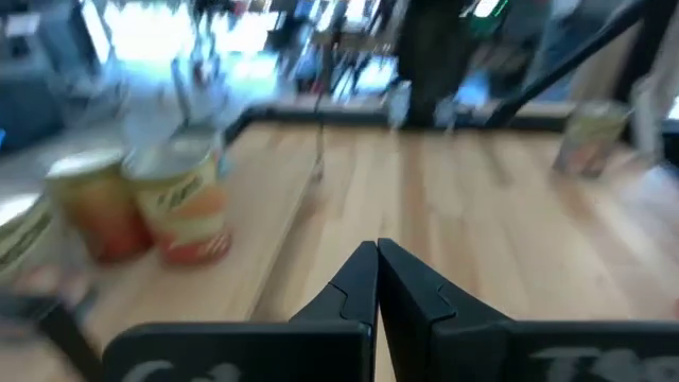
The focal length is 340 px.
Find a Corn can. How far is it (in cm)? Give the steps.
Position in the image: (90, 192)
Opposite edges: (80, 153), (116, 261)
Span in the image = √((116 - 80)² + (261 - 153)²) = 114 px
True span ≈ 9.7 cm
Depth = focal length × true span / span in the image = 340 × 9.7 / 114 = 28.9 cm
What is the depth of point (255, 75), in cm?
352.5
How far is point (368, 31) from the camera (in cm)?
31.8
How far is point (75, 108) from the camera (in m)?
3.12
